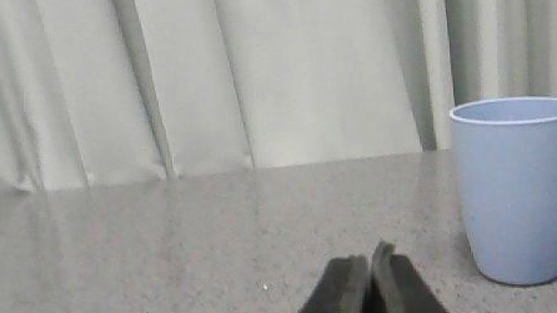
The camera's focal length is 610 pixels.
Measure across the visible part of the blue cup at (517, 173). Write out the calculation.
Real size: about 12.1 cm
Edges: (517, 97), (517, 284)
Size in the image = 284 - 97 = 187 px
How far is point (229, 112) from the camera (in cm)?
67.8
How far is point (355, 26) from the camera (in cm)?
66.5
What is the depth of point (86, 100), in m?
0.66
